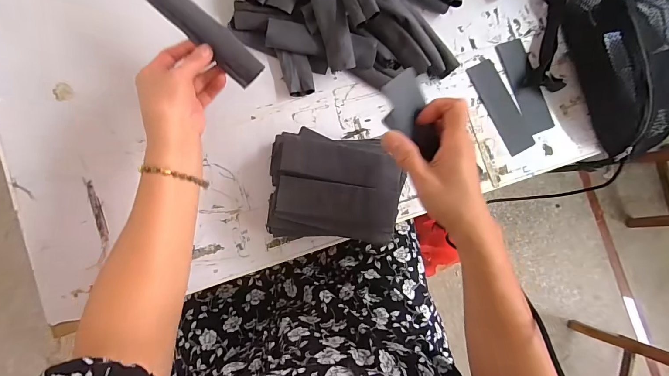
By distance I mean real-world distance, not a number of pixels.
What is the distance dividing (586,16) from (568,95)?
121 mm

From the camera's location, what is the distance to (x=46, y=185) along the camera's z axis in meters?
0.443

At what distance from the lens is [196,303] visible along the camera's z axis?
1.830ft

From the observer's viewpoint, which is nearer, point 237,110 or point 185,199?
point 185,199

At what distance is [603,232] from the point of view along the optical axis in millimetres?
1434

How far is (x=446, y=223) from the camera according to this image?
1.112ft

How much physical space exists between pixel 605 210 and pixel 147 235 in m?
1.724

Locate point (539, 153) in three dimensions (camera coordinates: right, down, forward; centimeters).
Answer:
(31.4, -5.3, 54.0)

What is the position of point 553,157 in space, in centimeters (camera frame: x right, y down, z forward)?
(33.5, -4.7, 53.9)

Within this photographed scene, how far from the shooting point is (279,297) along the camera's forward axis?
568 mm

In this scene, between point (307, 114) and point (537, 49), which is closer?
point (307, 114)

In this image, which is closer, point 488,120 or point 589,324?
point 488,120

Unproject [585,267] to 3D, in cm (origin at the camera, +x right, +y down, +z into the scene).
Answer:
(99.2, 31.2, 138.9)

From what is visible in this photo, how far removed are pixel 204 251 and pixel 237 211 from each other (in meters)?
0.068

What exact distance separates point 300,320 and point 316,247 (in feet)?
0.323

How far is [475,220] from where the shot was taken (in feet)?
1.093

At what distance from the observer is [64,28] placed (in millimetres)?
461

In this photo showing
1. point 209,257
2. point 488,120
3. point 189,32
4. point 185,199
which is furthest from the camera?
point 488,120

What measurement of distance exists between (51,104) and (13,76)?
59 mm

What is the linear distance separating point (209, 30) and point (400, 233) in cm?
40.9

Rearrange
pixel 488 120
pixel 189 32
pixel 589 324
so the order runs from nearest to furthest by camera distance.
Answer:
pixel 189 32, pixel 488 120, pixel 589 324

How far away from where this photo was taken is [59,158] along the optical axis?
44.7cm

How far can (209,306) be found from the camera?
56.1 centimetres
